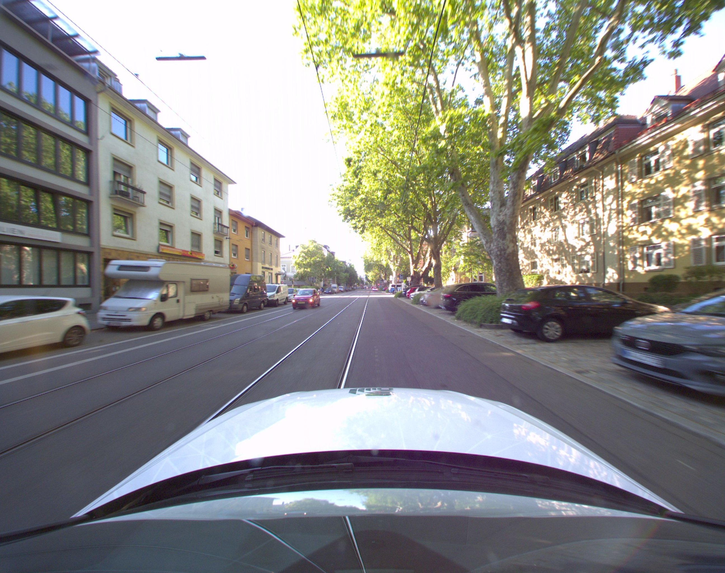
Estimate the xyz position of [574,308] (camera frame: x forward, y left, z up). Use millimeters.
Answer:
(7109, -5434, -599)

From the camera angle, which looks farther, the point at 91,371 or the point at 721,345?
the point at 91,371

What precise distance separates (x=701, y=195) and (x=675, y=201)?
1224mm

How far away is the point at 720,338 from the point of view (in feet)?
10.9

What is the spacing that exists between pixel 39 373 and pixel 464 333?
34.0ft

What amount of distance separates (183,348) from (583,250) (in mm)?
27447

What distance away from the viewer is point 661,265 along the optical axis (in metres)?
16.7

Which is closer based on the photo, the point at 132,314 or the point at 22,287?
the point at 132,314

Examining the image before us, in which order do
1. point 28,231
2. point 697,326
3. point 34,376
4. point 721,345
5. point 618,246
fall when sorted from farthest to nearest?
point 618,246 > point 28,231 > point 34,376 > point 697,326 > point 721,345

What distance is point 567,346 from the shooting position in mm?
6495

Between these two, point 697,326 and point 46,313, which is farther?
point 46,313

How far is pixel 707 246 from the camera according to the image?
1422 cm

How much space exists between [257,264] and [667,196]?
38.0 meters

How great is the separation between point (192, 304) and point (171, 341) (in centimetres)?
510

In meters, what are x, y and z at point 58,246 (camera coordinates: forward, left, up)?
(13.54, 15.43, 1.92)

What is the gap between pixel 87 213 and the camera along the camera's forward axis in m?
15.2

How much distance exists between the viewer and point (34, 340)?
6.98 m

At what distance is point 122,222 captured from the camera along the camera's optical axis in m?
19.6

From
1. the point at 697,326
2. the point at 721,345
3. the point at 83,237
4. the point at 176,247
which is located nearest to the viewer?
the point at 721,345

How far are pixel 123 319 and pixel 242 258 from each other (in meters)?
24.4

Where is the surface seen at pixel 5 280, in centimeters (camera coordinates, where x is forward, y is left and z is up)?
(1192, 1592, 19)

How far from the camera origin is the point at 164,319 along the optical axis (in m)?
11.4

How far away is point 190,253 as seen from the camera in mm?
23277
